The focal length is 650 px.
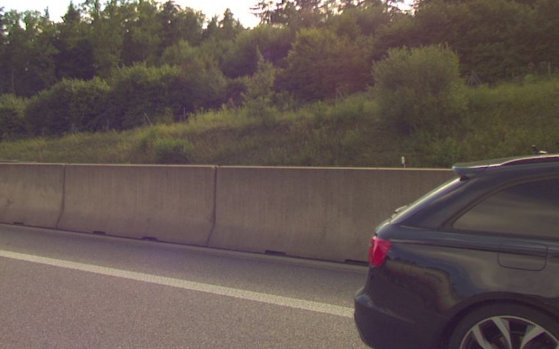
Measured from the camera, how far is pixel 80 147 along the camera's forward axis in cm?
4379

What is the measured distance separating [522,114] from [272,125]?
12.6 m

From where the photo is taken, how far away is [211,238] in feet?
31.1

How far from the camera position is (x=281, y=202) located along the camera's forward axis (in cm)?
897

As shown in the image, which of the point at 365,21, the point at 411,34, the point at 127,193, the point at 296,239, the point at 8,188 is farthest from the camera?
the point at 365,21

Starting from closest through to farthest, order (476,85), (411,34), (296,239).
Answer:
(296,239) → (476,85) → (411,34)

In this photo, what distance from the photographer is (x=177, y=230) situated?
986cm

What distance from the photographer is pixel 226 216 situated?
372 inches

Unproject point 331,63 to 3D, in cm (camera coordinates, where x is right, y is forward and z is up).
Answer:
(325, 4314, 708)

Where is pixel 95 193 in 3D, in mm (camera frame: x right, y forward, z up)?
(-3175, 10921, -343)

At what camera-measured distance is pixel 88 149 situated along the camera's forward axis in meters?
43.0

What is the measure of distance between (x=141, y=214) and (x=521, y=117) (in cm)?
2367

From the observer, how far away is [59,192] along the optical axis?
11.5 m

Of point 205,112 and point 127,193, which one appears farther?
point 205,112

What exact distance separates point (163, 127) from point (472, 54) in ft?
63.4

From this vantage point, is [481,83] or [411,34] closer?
[481,83]

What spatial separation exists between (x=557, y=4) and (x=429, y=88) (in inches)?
476

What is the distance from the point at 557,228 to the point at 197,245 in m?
6.62

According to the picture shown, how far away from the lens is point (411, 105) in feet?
99.8

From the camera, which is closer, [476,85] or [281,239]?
[281,239]

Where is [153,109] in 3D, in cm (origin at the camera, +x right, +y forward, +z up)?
(-1004, 5049, 501)

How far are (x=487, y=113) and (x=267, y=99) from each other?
11.8 meters

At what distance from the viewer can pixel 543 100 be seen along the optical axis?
30505 mm
